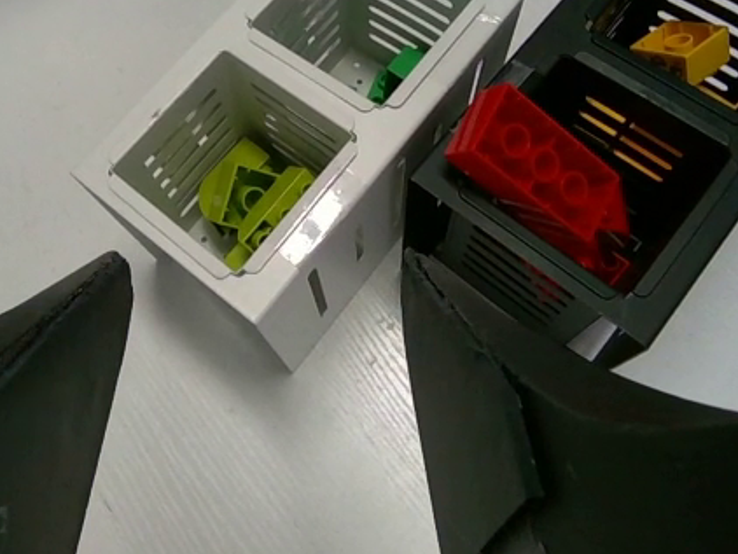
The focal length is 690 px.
Query: Would pulling the red lego at 509,147 to the left bring it closer to the centre of the photo?
Result: yes
Query: Placing a thin print of this photo face down on a lightbox and looking down through the paper, which side would the black container at 691,152 appear on: right or left?
Result: left
